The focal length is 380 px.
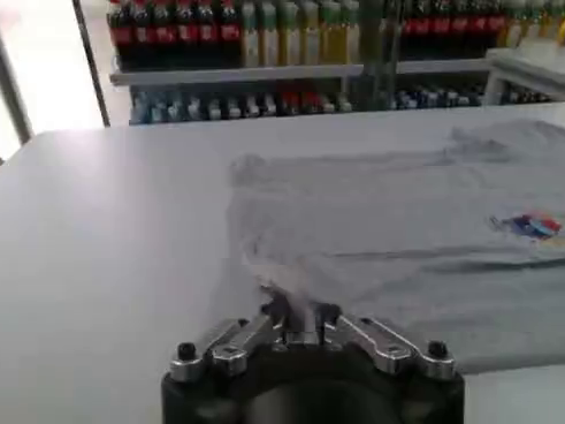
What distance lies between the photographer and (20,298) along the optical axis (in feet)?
0.995

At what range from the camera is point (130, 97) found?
176.0 centimetres

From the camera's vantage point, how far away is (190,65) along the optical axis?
1.319 metres

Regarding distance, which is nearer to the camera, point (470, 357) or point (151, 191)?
point (470, 357)

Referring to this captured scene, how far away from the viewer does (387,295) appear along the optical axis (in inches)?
11.54

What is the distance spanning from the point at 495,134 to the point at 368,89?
846 millimetres

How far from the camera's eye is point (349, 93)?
61.95 inches

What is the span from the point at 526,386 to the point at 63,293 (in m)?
0.345

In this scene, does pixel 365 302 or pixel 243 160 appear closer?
pixel 365 302

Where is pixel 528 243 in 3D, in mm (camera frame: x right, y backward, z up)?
(232, -359, -30)

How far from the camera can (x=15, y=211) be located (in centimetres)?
41.9

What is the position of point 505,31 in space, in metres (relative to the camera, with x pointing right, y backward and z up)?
(0.829, -1.420, 0.669)

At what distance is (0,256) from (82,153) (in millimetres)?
239

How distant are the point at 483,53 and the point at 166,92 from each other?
1.260 meters

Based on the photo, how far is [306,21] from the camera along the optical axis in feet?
4.316

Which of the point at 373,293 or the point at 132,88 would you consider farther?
the point at 132,88

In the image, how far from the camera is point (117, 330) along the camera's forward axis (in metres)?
0.277

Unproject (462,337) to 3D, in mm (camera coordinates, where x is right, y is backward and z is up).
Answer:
(126, -266, -88)

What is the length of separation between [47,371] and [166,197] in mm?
232

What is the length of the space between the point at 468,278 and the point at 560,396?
0.106m

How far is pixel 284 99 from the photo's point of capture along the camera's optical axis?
1476mm

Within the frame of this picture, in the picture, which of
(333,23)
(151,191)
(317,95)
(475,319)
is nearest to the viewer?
(475,319)

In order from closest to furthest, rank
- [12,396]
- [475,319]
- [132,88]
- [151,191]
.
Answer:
[12,396]
[475,319]
[151,191]
[132,88]
